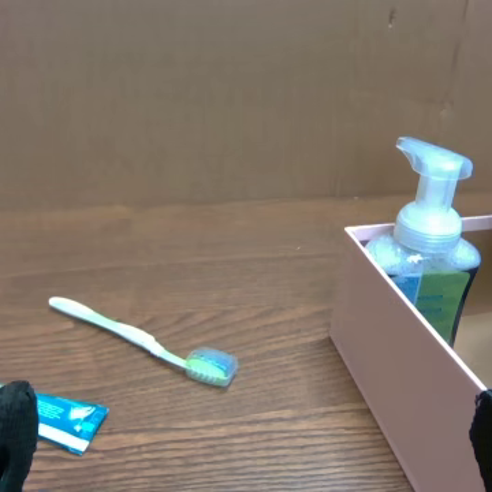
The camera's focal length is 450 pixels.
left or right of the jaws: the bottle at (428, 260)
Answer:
Right.
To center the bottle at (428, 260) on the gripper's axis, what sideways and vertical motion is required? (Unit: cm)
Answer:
Right: 11.4cm; down: 6.6cm.
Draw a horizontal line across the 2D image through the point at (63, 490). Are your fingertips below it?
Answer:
No.
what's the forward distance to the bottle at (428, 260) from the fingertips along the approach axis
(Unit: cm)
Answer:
19.3cm.
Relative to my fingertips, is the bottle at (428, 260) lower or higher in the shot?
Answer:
Higher.
